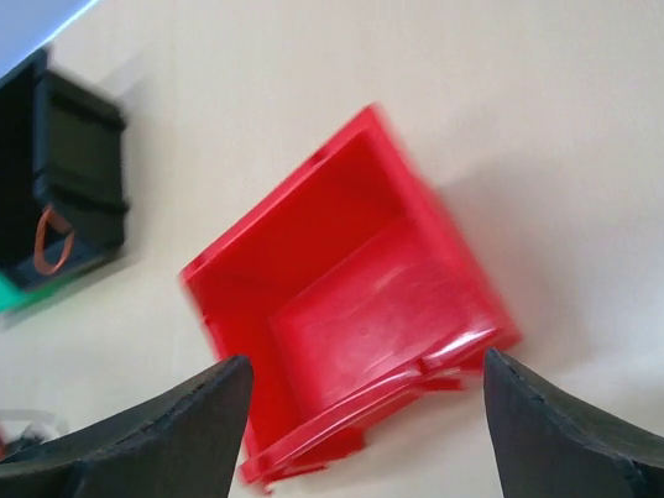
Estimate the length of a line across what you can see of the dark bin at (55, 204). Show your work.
Physical size ≈ 16.2 cm
Edges: (56, 74), (56, 277)
Apparent size = 277 - 74 = 203 px
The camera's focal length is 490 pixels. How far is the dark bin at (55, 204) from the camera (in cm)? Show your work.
Distance = focal length * physical size / apparent size = 490 * 16.2 / 203 = 39.1 cm
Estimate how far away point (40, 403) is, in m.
0.48
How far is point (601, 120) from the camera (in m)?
0.24
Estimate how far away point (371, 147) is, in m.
0.22
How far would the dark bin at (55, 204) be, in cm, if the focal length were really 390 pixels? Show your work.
Distance = focal length * physical size / apparent size = 390 * 16.2 / 203 = 31.1 cm
